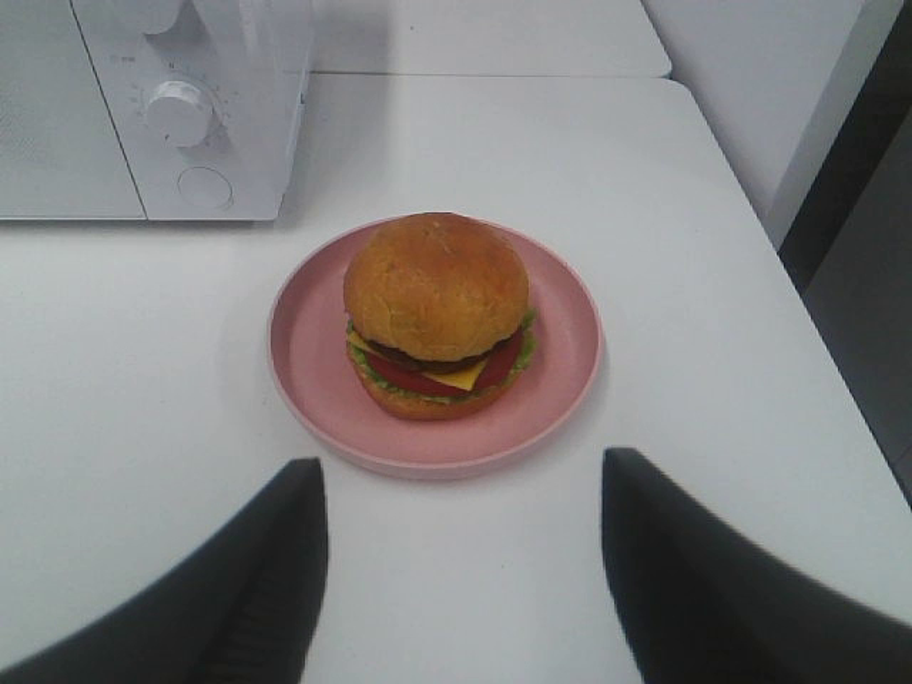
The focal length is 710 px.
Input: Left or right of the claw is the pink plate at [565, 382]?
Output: right
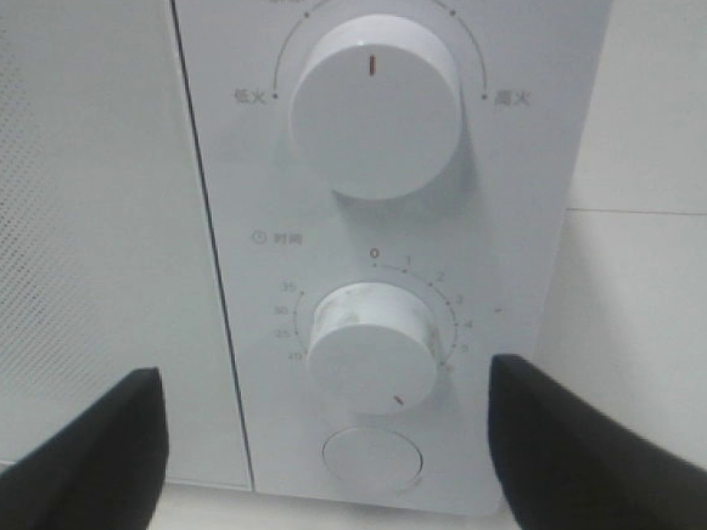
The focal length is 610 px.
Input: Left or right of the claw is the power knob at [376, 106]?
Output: right
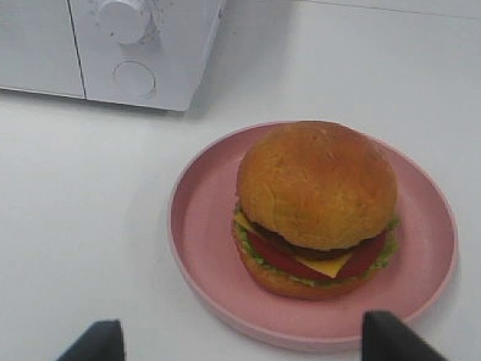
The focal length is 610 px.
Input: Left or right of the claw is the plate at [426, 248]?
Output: right
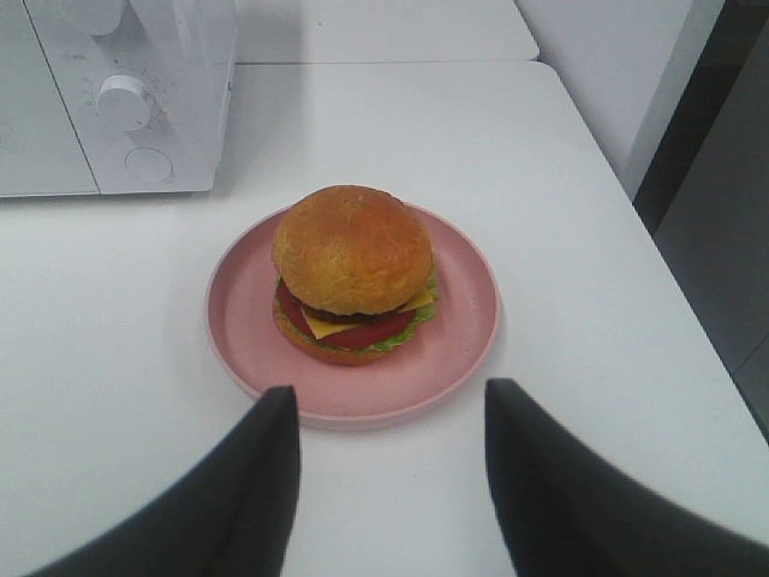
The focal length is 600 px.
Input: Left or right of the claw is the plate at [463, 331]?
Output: right
